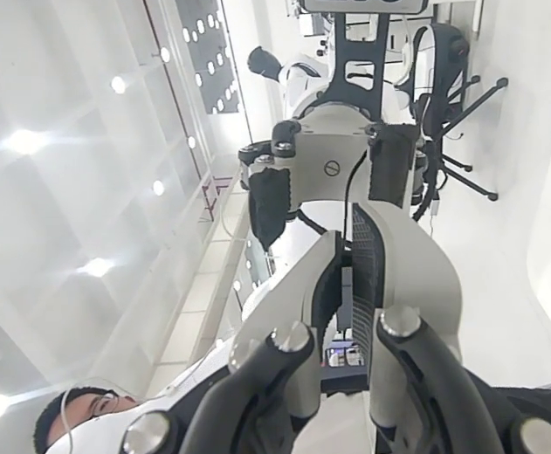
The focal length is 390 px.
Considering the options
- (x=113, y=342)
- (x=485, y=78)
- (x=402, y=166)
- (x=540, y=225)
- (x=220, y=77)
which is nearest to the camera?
(x=402, y=166)

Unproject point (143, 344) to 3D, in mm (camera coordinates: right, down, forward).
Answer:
(-1727, 1618, 5751)

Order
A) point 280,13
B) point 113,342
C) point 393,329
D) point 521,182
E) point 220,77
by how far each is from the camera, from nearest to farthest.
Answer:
1. point 393,329
2. point 521,182
3. point 113,342
4. point 280,13
5. point 220,77

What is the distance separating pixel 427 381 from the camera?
7.2 centimetres

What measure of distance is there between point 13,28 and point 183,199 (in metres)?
3.092

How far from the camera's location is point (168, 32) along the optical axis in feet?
21.830

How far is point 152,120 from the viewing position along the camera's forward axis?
6329mm

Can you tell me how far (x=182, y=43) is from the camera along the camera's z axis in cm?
687.2

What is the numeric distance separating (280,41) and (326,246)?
275.81 inches

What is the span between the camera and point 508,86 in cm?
183.0

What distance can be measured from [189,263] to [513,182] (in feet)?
18.422

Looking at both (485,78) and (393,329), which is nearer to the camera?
(393,329)

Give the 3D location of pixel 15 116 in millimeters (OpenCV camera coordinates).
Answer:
(-2517, -1104, 4445)

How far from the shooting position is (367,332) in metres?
0.110

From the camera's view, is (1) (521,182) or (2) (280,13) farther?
(2) (280,13)

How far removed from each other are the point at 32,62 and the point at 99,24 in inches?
51.35

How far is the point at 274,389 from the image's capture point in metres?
0.079

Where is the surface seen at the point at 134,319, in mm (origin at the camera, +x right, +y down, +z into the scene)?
(-1801, 1251, 5636)

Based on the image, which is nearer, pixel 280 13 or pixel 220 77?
pixel 280 13

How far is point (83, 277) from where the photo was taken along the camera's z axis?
5056 millimetres

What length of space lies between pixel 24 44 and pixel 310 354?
5.522 metres

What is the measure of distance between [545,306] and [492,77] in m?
2.070

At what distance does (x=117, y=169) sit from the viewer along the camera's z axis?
5.636m
